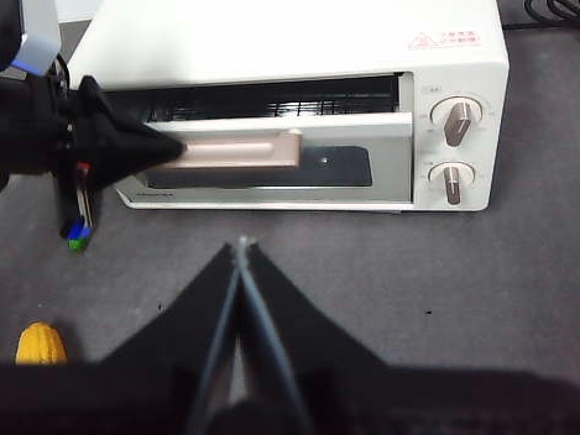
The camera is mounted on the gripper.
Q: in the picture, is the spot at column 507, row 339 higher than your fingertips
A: No.
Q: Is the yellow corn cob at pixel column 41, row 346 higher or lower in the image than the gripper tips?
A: In the image, the yellow corn cob at pixel column 41, row 346 appears lower than the gripper tips.
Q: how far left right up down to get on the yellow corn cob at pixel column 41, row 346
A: Move 7.1 inches to the left and 10.7 inches down.
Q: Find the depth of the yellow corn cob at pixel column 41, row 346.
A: Around 19.6 inches.
